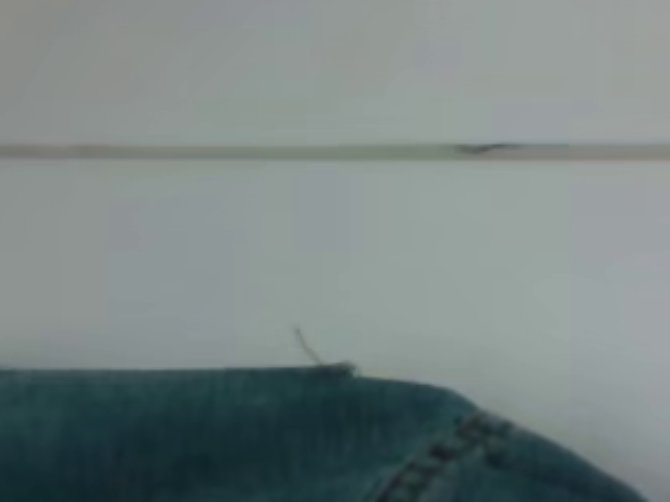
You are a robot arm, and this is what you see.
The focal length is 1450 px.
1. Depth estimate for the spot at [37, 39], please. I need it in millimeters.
415 millimeters
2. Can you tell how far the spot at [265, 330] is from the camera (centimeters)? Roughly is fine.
33 centimeters
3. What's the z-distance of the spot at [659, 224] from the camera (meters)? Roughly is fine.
0.31 meters
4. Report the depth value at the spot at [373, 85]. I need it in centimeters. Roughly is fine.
36 centimeters
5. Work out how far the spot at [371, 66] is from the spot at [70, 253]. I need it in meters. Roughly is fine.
0.09 meters
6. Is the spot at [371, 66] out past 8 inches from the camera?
yes
